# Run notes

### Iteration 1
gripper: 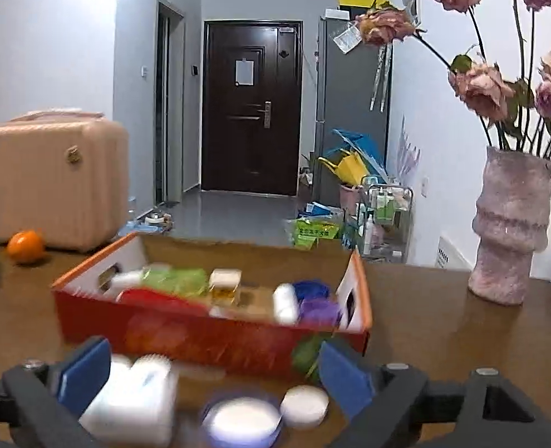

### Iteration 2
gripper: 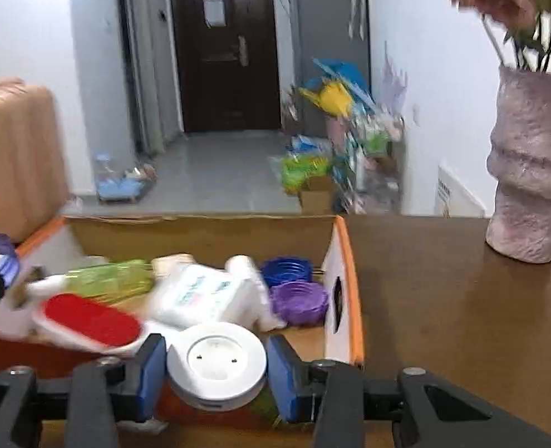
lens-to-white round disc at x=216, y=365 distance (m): 0.13
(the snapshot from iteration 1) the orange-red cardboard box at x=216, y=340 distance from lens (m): 0.37
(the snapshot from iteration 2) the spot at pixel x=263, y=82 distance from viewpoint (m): 4.40
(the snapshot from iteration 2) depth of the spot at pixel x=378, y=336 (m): 0.35
